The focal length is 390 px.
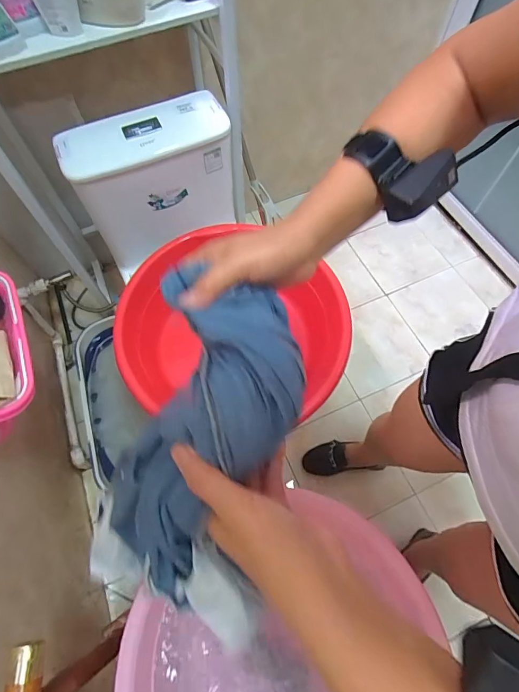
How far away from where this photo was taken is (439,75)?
31.1cm

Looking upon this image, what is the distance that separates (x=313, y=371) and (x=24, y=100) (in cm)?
98.6

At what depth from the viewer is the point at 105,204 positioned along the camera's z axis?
0.846m

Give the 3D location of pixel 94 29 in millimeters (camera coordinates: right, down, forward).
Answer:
(-314, -602, 637)

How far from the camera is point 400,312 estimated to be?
141.3 cm

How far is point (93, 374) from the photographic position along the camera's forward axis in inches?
49.28

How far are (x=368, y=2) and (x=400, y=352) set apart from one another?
1121 mm

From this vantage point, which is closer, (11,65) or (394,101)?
(394,101)

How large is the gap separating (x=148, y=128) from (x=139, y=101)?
43.6 cm

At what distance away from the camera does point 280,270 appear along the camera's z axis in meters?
0.318

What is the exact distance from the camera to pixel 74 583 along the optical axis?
1068mm

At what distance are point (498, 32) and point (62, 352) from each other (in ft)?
4.595

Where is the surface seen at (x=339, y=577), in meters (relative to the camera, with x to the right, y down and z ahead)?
(0.046, 0.133, 0.262)

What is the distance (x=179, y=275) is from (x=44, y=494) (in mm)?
970

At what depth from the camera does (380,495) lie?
123.8 centimetres

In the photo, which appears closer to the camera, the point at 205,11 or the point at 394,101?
the point at 394,101

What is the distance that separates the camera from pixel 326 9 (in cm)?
101.8

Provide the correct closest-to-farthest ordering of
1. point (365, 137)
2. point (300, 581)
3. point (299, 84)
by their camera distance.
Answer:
point (300, 581) < point (365, 137) < point (299, 84)

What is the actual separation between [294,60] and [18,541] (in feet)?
4.830

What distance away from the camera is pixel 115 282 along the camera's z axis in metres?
1.590

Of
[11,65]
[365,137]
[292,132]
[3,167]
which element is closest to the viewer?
[365,137]

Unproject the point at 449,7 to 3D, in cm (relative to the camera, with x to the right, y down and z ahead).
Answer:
(66.3, -119.5, 123.6)

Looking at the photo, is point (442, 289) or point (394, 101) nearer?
point (394, 101)
